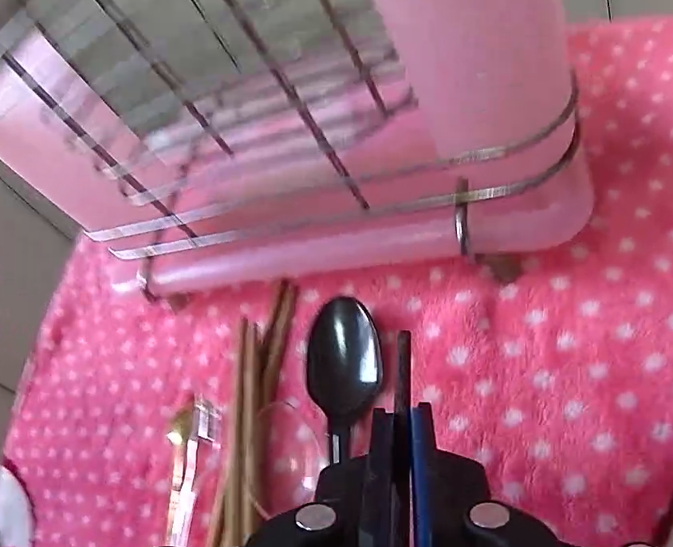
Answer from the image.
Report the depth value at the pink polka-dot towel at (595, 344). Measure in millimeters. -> Approx. 165 mm
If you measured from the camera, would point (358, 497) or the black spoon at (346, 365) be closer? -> Point (358, 497)
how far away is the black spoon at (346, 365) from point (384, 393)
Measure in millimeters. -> Approx. 20 mm
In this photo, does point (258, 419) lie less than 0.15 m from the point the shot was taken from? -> Nope
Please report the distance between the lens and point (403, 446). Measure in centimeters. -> Approx. 11.3 cm
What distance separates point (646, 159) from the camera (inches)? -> Approx. 7.6 in
